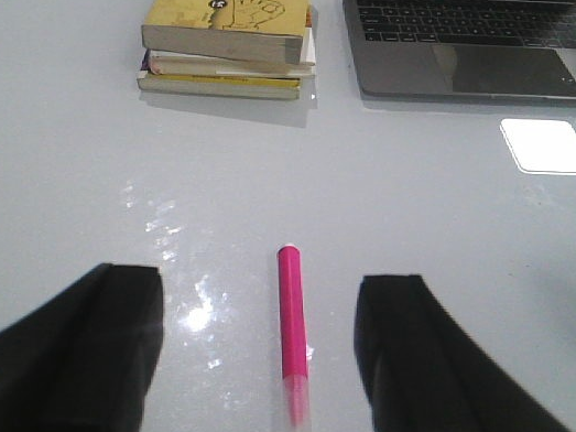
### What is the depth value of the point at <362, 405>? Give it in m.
I'd say 0.329 metres.

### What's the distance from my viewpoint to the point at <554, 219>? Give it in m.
I'd estimate 0.440 metres.

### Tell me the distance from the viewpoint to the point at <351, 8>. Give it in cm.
Around 62.4 centimetres.

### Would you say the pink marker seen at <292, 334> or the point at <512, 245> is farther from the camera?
It would be the point at <512, 245>.

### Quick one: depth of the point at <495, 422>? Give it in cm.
Its depth is about 7.5 centimetres.

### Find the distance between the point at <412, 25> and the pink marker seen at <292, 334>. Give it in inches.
My estimate is 16.3 inches.

